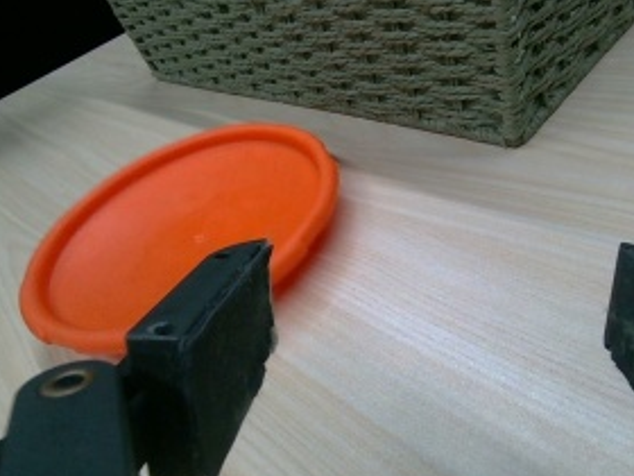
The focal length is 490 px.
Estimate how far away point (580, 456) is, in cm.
12.8
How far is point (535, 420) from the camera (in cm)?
13.8
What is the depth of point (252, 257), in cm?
8.8
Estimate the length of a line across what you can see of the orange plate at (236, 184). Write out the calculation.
Real size ≈ 14.6 cm
Edge pixels: (21, 305), (333, 164)
Apparent size = sqrt((333 - 21)^2 + (305 - 164)^2) = 342 px
